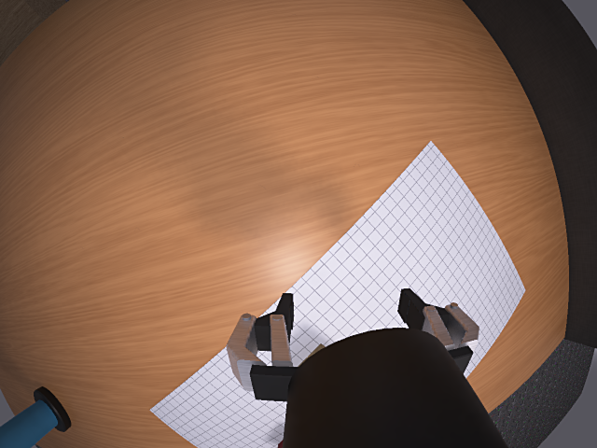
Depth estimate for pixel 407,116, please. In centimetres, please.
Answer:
23.0 centimetres
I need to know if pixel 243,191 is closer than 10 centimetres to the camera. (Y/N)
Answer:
N
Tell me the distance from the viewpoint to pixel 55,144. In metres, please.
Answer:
0.201 metres
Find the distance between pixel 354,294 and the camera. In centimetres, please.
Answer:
21.3 centimetres
